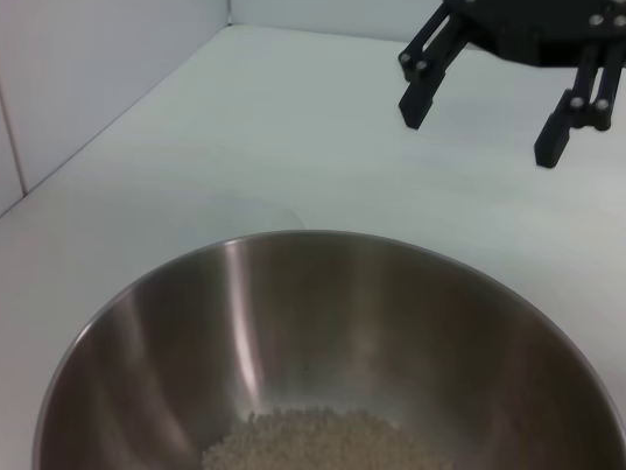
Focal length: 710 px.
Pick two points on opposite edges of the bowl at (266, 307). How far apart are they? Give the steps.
True size ≈ 20.9 cm
Edges: (68, 350), (578, 350)
Apparent size = 578 - 68 = 510 px
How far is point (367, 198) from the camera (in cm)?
54.6
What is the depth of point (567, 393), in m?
0.29
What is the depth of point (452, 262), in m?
0.35
